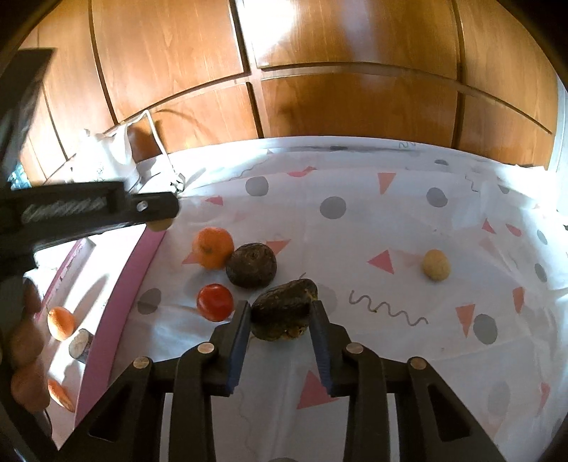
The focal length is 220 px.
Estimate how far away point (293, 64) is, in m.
0.273
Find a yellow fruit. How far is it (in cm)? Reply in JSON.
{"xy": [436, 267], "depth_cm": 15.3}
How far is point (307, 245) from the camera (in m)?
0.212
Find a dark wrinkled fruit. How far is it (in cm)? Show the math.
Location: (251, 267)
Opposite edges: (225, 265), (276, 265)
Size in pixels = 276 - 225 = 51 px
True size ~ 4.3 cm
Distance from the camera = focal length * true size / size in pixels = 220 * 4.3 / 51 = 18.5 cm
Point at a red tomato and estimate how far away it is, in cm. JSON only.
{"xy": [216, 305], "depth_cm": 15.5}
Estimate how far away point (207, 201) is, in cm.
27.8
